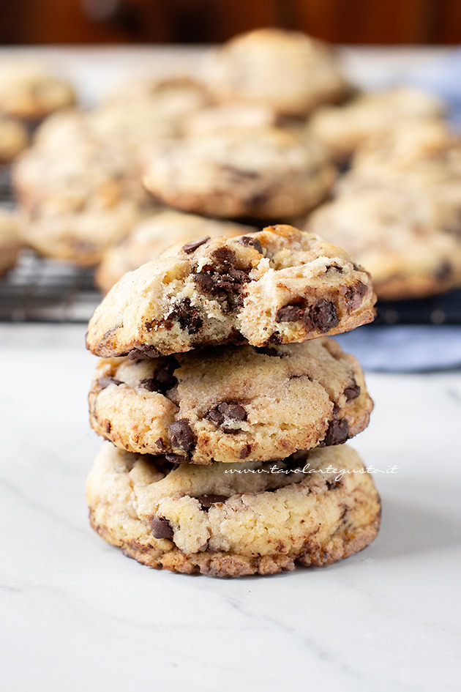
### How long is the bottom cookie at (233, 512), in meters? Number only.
0.079

